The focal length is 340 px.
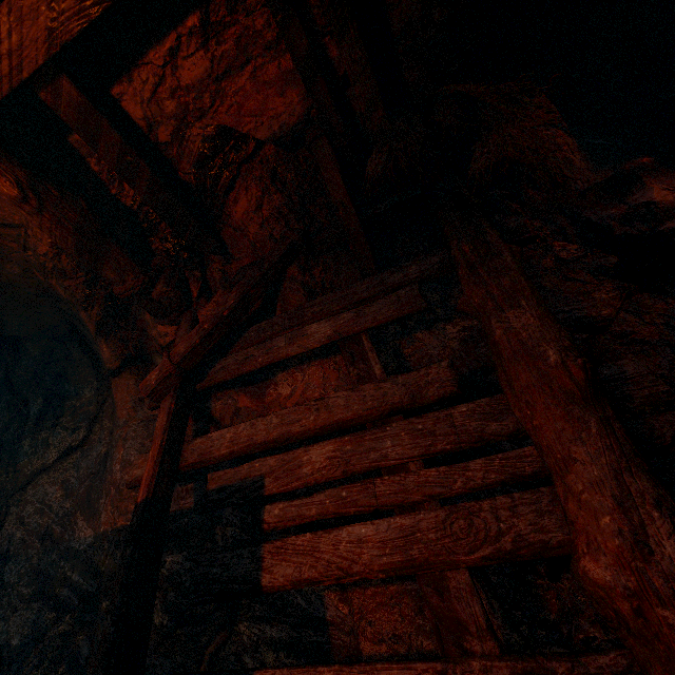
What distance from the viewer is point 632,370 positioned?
1.63 meters

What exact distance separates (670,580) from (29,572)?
5.08 m

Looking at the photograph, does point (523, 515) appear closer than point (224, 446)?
Yes

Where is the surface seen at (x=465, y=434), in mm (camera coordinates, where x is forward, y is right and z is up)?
(1794, 681, -513)

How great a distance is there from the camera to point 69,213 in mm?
2621

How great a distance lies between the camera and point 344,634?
6.75ft

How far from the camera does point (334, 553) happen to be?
175 cm

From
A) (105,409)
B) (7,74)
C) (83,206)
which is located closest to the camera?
(7,74)

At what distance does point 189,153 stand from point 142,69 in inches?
23.3

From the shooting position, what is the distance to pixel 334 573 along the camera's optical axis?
5.56 ft

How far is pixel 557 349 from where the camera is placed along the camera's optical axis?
1.54 metres

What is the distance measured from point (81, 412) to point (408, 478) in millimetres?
4468

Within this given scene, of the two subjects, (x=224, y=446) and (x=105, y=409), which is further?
(x=105, y=409)

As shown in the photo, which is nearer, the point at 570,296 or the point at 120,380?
the point at 570,296

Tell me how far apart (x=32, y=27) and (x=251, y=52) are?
1.29 m

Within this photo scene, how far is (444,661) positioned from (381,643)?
0.89 metres

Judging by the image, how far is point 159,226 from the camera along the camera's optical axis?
332 centimetres

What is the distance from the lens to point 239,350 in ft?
9.99

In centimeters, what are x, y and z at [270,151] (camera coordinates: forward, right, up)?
(294, -58, 162)

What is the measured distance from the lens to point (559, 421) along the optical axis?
56.0 inches

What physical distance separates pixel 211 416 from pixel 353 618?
1875mm

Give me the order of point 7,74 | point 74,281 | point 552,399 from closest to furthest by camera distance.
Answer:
point 552,399 → point 7,74 → point 74,281

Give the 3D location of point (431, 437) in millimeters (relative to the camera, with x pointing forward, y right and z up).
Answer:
(1861, 521, -550)
